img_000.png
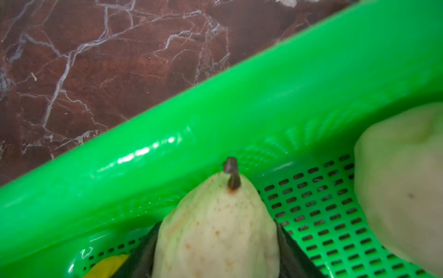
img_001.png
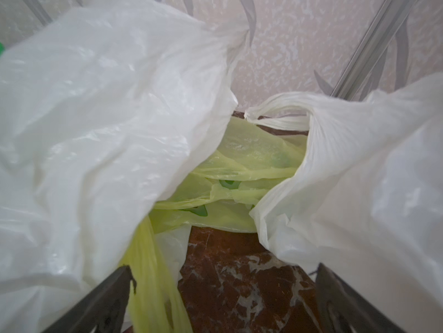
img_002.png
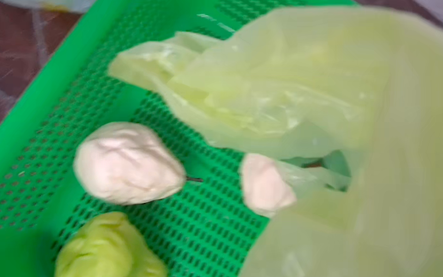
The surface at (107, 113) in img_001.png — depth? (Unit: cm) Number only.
10.3
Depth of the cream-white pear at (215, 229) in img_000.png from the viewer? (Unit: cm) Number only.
6.3
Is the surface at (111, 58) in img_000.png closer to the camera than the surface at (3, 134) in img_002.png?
yes
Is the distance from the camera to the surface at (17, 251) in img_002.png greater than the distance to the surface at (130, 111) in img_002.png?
no
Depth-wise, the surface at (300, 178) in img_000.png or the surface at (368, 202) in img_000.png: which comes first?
surface at (368, 202) in img_000.png
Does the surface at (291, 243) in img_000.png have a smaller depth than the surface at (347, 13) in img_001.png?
yes
